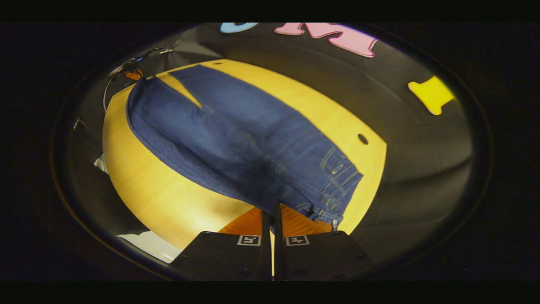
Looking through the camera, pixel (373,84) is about thirty centimetres away.
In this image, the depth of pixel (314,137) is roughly thirty-two centimetres.
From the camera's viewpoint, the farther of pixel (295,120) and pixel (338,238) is pixel (295,120).
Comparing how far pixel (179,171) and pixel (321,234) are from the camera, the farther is pixel (179,171).
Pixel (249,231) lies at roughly nine centimetres from the camera.
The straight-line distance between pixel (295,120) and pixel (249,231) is thirty-two centimetres.
